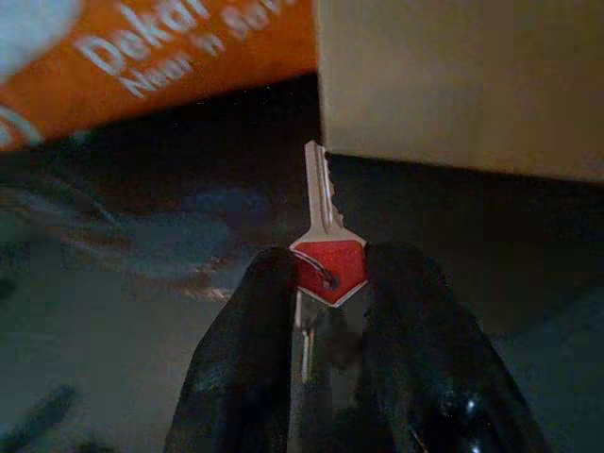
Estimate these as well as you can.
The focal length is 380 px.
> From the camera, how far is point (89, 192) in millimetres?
211mm
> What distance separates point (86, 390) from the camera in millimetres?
144mm
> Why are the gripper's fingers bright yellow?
The gripper's fingers are not bright yellow; they are black.
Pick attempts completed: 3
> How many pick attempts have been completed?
3 pick attempts.
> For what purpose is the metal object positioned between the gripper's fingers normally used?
It is a key, which is normally used to open and close a lock.
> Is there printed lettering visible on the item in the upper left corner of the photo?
Yes, there is.
